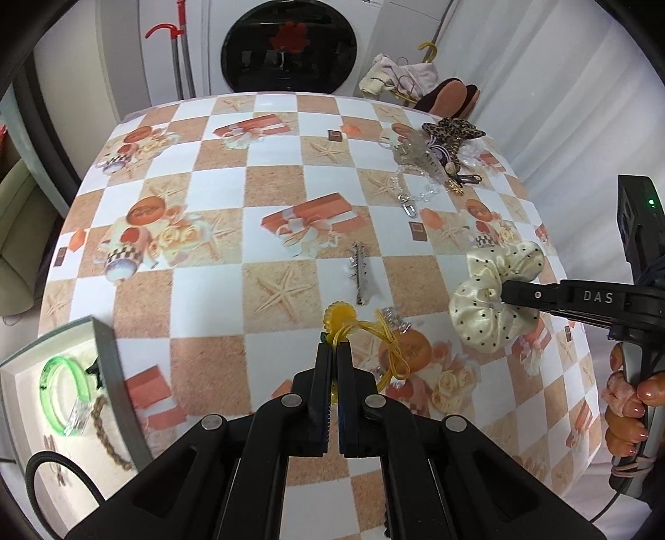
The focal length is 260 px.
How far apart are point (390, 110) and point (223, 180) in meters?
0.32

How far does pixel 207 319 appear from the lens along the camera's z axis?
190 mm

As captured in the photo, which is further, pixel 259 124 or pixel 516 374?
pixel 259 124

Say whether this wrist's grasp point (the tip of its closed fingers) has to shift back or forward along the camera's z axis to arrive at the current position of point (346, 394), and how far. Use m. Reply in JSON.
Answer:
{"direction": "back", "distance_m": 0.048}

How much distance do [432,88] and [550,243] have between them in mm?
682

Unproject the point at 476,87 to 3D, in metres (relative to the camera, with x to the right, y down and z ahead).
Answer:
(0.490, -0.680, 0.590)

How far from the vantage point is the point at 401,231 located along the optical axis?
0.27 meters

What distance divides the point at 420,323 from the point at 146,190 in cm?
33.2

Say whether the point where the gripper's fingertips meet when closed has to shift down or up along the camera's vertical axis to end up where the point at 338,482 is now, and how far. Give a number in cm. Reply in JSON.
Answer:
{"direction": "down", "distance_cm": 12.1}

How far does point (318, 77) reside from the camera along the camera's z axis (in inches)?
28.40

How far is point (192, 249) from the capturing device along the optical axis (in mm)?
210

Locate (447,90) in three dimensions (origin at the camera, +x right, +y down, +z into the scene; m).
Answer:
(0.332, -0.574, 0.546)

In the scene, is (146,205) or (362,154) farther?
(362,154)

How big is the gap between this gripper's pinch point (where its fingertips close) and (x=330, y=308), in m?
0.02

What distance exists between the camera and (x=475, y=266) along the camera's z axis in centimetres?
18.4

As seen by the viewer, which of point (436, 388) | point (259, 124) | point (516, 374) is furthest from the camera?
point (259, 124)

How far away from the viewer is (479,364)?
0.736 feet

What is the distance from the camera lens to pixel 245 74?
2.121 ft

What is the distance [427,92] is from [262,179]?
2.531 ft

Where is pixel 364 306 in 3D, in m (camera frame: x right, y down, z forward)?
(0.025, 0.020, 0.224)

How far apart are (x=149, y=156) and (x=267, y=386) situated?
320 millimetres

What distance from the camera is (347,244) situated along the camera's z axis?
246 millimetres

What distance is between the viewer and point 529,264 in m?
0.16

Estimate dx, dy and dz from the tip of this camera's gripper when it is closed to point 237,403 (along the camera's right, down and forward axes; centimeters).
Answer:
(-7.5, 5.6, 3.9)

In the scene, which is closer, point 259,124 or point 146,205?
point 146,205

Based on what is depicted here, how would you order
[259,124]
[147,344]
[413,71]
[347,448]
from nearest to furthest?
[347,448], [147,344], [259,124], [413,71]

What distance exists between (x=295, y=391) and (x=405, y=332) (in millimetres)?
154
